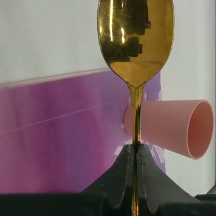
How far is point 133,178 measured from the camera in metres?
0.092

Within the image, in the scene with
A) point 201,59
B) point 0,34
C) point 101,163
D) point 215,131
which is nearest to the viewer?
point 0,34

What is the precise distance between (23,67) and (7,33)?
3.9cm

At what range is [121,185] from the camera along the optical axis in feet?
0.273

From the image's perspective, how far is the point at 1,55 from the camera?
0.274 meters

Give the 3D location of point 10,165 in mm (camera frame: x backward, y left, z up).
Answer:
(-288, 110, -65)

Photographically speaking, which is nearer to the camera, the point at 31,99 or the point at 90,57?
the point at 31,99

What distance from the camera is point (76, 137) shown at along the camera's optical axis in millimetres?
347

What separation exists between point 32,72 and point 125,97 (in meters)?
0.165

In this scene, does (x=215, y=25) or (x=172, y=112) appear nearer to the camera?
(x=172, y=112)

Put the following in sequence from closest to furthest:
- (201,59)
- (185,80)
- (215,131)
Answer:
1. (185,80)
2. (201,59)
3. (215,131)

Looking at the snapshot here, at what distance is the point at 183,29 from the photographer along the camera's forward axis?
0.520 meters

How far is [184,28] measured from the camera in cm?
52.2

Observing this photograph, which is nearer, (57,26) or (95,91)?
(57,26)

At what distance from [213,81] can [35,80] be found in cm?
51.5

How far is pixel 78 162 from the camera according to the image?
0.354 m

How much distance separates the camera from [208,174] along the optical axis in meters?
0.697

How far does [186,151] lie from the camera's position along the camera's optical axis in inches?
12.71

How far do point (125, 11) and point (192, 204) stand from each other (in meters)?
0.114

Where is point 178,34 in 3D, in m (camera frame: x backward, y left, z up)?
(-0.508, -0.147, 0.154)

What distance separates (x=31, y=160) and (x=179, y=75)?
357mm

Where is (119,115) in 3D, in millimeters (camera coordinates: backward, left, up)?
(-405, -20, -12)

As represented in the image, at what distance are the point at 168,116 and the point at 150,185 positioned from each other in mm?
271
